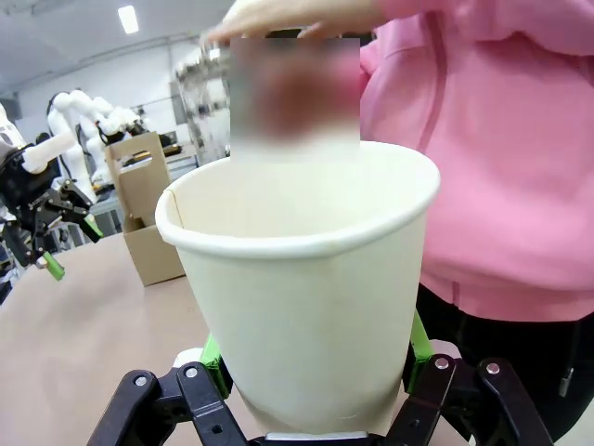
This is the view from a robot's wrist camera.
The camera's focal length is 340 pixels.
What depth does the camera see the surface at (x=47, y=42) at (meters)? About 3.241 m
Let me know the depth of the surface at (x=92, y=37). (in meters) About 3.845 m
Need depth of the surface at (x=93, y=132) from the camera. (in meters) About 2.268 m
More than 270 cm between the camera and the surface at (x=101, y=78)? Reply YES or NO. YES
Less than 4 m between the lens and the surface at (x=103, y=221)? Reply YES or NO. YES
